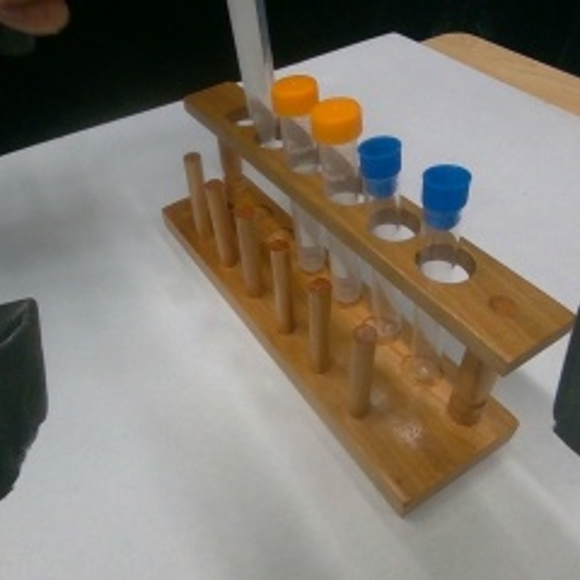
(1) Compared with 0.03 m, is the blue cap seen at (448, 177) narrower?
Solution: yep
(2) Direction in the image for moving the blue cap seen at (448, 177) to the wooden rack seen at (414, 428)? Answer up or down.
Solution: down
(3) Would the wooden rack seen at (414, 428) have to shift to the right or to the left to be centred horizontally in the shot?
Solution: left
